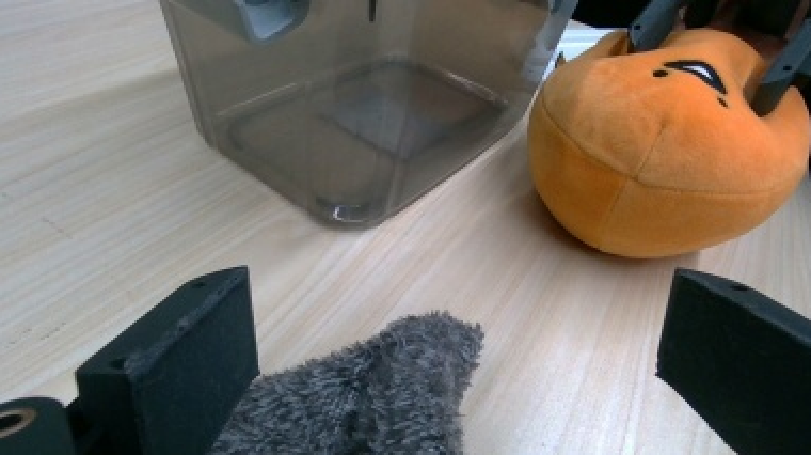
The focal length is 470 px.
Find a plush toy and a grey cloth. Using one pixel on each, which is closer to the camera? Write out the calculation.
Plush toy: pixel (662, 150), depth ≈ 18.4 cm
Grey cloth: pixel (363, 428), depth ≈ 13.1 cm
Depths: 13.1 < 18.4
Closer: grey cloth
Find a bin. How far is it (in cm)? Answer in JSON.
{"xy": [359, 97], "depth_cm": 17.4}
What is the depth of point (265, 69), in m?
0.184
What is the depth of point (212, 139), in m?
0.243
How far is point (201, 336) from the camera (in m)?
0.074
